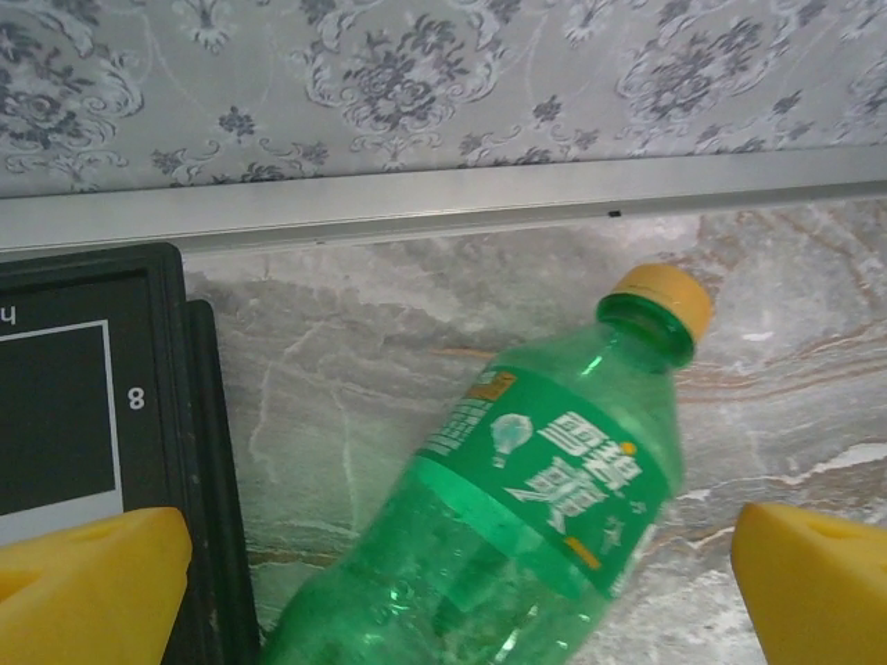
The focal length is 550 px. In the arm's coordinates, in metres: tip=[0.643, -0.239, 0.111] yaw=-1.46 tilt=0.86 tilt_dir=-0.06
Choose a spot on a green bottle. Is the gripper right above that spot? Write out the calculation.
Green bottle: pixel (503, 543)
Where the gripper would land: (435, 542)
Offset right in the image: about 0.013 m
Offset up in the image: about 0.001 m
Image right, in the arm's axes = (cos(yaw), sin(yaw)) = (cos(-1.46), sin(-1.46)) = (0.111, -0.994)
Image up, in the arm's axes = (-sin(yaw), cos(yaw)) = (0.994, 0.111)
Move = offset right * image right + offset up * image up = 0.013 * (0.111, -0.994) + 0.001 * (0.994, 0.111) = (0.002, -0.013) m
Target = tip + move = (0.643, -0.239) + (0.002, -0.013) = (0.645, -0.252) m
Distance to move = sqrt(0.002^2 + (-0.013)^2) = 0.013 m
Lined up (within 0.02 m)? 0.013 < 0.02, so yes
